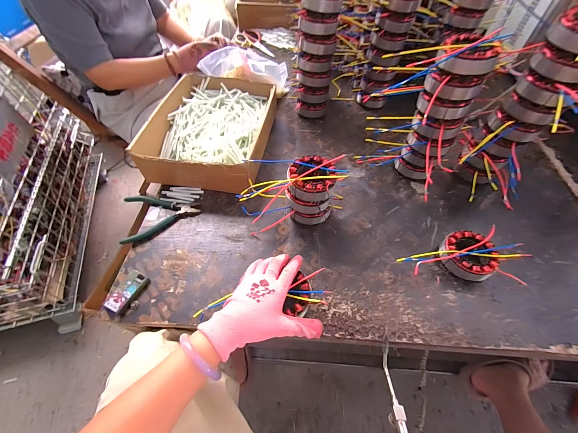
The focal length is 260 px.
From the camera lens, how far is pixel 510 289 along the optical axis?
44.3cm

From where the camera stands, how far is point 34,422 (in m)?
0.790

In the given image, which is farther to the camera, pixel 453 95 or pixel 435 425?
pixel 435 425

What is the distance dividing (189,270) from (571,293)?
659 millimetres

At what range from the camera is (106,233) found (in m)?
1.164

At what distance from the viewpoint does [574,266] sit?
0.476m

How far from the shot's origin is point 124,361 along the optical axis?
0.346 metres

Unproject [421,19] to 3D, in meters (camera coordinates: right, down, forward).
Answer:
(0.356, -0.532, 0.708)

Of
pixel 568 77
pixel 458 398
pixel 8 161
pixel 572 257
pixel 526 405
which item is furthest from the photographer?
pixel 458 398

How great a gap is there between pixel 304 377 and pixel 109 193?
1.187 meters

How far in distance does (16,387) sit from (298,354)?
2.974 ft

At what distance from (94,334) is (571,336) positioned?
4.090 ft

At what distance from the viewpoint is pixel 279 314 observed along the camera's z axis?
356 mm

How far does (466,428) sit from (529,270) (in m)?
0.593

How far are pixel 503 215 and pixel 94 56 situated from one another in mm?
1088

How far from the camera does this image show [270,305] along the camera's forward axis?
13.81 inches

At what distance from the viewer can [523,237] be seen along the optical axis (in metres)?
0.512

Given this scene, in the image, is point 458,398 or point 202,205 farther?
point 458,398

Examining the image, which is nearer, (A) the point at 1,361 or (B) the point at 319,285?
(B) the point at 319,285

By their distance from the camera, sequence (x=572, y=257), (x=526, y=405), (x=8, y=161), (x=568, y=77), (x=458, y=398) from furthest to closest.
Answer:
(x=458, y=398) → (x=8, y=161) → (x=526, y=405) → (x=572, y=257) → (x=568, y=77)

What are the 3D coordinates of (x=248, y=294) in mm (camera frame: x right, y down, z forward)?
(-55, 106, 358)

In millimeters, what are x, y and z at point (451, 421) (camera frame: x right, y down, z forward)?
(471, 595, 763)

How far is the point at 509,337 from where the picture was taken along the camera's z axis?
40.2 centimetres
